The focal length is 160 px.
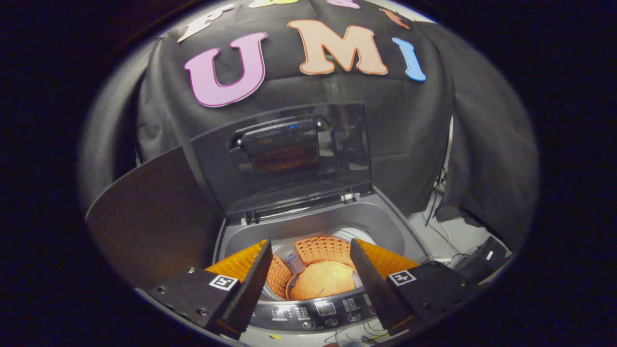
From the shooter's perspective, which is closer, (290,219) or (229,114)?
(290,219)

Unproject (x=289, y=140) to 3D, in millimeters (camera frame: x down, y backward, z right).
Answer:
(-84, -286, -41)

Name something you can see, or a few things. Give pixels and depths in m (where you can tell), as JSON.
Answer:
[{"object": "orange rounded mass", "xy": [323, 282]}, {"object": "control panel", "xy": [315, 313]}, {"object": "drum", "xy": [320, 250]}, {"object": "top-loading washing machine", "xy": [385, 219], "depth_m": 0.285}, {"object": "dark flat board", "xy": [149, 217]}]

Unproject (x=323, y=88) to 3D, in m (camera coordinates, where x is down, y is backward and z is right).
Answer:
(-0.323, -0.409, 0.036)

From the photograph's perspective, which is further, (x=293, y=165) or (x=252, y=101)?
(x=252, y=101)

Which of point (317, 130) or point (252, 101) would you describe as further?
point (252, 101)

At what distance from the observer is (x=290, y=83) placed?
384mm

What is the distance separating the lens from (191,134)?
42.0 centimetres

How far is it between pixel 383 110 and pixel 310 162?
39.8 centimetres

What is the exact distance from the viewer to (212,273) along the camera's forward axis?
0.205ft

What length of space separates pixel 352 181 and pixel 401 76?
0.539 meters

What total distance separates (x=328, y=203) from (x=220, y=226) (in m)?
0.266

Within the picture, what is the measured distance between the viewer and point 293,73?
36.4 centimetres

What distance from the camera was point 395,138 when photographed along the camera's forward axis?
55.4cm

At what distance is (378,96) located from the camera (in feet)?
1.471

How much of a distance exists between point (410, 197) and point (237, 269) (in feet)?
3.029

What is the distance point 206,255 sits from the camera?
0.735 feet

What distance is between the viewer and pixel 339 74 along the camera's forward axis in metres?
0.387
